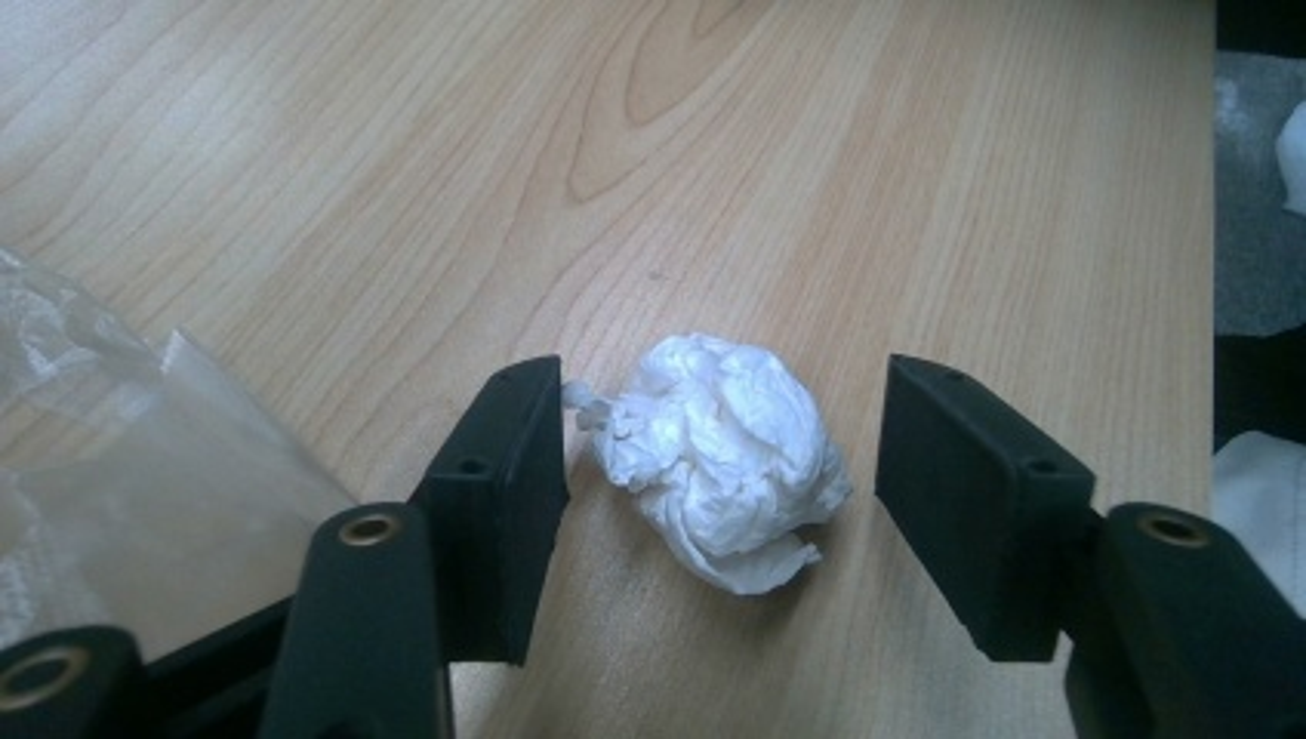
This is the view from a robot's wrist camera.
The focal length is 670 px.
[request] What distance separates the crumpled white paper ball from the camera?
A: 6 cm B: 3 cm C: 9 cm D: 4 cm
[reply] C
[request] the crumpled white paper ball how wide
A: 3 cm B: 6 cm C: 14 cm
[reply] A
